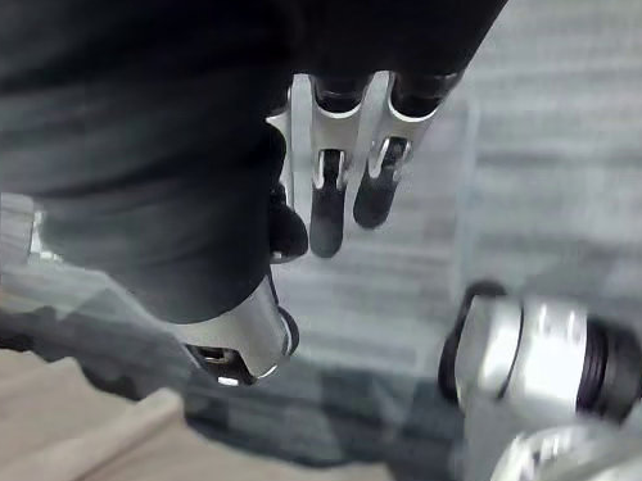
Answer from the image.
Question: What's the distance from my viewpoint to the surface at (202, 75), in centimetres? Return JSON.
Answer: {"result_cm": 4.9}

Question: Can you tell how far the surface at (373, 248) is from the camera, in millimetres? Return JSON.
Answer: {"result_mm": 643}

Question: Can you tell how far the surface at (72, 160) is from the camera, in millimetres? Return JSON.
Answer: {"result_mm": 50}

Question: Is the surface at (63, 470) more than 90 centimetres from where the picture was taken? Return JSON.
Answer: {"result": false}

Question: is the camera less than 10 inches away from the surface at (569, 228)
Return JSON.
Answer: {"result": false}

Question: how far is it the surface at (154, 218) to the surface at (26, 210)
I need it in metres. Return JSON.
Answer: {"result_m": 1.065}

